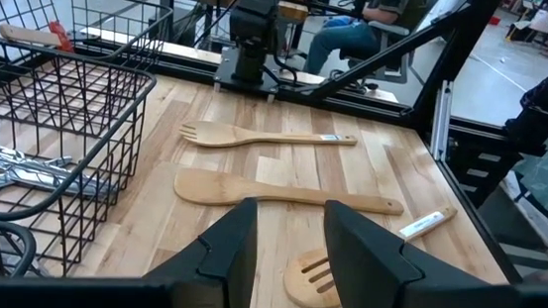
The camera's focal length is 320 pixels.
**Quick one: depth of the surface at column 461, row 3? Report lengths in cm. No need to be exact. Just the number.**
56

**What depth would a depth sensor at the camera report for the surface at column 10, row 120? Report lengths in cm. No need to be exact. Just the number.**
42

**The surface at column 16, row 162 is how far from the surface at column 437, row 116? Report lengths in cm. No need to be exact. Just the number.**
67

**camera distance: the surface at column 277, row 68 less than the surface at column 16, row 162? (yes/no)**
No

